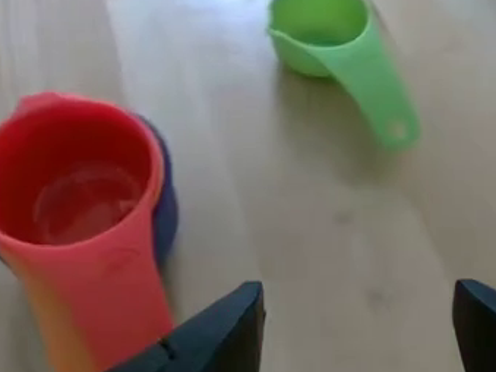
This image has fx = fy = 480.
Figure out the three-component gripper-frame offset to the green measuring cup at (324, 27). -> left by 2 millimeters, then up by 64 millimeters, then forward by 252 millimeters
